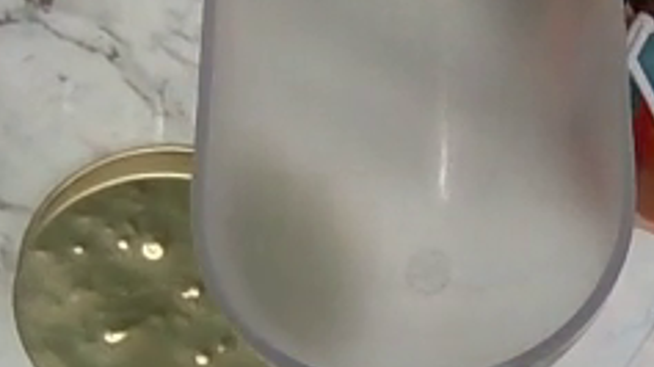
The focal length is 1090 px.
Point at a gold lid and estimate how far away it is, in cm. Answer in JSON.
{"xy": [122, 332], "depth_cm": 27.7}
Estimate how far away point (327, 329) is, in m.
0.130
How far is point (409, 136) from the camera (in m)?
0.130
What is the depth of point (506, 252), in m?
0.131
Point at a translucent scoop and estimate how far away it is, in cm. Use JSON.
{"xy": [418, 177], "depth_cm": 13.0}
